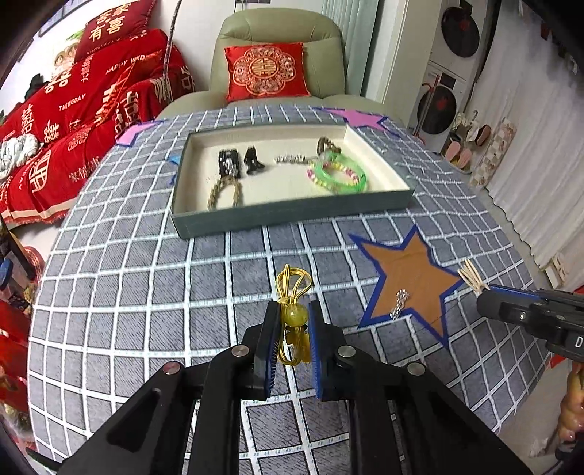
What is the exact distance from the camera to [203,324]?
16.7 centimetres

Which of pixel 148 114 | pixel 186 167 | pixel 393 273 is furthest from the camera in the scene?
pixel 148 114

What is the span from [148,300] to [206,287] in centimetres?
5.9

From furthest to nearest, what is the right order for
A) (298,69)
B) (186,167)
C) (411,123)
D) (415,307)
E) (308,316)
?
(411,123) → (298,69) → (186,167) → (415,307) → (308,316)

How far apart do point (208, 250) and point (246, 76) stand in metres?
1.03

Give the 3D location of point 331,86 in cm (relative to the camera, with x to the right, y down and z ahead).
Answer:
(21.0, -92.1, 101.4)

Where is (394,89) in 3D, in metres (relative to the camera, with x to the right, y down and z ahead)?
(0.582, -0.934, 0.969)

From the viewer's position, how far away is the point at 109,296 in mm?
164

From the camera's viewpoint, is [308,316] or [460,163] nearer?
[308,316]

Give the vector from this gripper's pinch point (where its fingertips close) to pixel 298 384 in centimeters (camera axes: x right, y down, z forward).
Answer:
(0.3, 6.5, 1.6)

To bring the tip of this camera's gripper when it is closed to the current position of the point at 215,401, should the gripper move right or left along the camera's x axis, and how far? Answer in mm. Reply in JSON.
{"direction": "left", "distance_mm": 23}

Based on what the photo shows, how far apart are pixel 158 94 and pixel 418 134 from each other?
1.71 meters

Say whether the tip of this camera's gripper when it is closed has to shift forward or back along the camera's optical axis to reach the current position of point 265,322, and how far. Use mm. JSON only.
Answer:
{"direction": "back", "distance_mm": 32}

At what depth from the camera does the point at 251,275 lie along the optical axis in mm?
198

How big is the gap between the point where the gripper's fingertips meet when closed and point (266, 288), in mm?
66

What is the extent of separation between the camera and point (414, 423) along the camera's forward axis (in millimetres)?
44

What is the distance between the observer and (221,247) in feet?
0.71

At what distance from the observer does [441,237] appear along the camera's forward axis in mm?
257

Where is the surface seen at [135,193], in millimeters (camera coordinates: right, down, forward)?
(-226, -80, 255)

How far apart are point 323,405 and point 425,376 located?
108mm

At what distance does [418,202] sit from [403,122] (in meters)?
1.28

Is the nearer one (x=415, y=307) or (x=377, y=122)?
(x=415, y=307)

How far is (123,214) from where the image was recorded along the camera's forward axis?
9.04 inches

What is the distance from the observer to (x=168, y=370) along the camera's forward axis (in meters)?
0.06

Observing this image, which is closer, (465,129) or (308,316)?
(308,316)

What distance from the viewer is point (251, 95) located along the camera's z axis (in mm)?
860

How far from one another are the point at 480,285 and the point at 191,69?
1.88 meters
